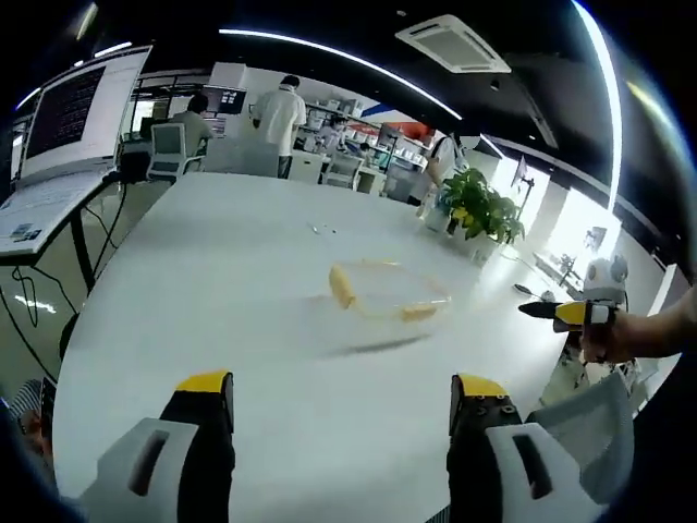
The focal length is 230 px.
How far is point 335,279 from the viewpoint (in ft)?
0.970

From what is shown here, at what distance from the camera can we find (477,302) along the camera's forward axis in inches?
19.79

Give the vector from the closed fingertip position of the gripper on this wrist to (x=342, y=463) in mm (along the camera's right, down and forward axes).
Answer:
(0, 125, 29)

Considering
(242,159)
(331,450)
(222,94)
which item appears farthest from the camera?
(222,94)

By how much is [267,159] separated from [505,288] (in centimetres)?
140.3

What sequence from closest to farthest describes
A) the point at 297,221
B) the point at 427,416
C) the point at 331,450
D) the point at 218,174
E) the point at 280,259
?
1. the point at 331,450
2. the point at 427,416
3. the point at 280,259
4. the point at 297,221
5. the point at 218,174

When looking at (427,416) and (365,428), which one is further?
(427,416)

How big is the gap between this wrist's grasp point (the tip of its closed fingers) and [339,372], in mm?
141

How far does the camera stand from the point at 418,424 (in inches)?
8.09

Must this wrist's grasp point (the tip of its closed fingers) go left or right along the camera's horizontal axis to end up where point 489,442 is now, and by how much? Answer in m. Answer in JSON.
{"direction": "right", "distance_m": 0.046}

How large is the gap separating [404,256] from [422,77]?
195.57 inches

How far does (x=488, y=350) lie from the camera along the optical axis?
35.1 cm

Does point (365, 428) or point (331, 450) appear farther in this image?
point (365, 428)

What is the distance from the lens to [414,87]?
366.3 cm

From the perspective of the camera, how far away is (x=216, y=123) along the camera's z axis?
241.0 centimetres

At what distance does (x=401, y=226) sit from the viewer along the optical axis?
0.865 m

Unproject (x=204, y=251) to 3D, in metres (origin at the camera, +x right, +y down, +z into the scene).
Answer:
(-0.256, -0.033, 0.363)

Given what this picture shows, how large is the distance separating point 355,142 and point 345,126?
2.212 feet

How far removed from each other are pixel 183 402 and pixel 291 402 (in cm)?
16.3

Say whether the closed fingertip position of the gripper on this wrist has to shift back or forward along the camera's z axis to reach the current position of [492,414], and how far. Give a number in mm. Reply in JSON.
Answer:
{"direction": "back", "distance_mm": 66}

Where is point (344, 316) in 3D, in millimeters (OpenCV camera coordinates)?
(-1, 69, 335)

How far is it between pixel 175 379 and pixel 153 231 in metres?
0.359

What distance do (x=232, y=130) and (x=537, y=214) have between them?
606.0 cm

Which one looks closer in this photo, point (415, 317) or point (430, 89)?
point (415, 317)

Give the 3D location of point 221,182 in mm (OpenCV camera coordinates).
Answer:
(-478, -335, 755)

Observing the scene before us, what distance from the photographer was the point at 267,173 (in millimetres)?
1283

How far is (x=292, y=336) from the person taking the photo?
0.273 metres
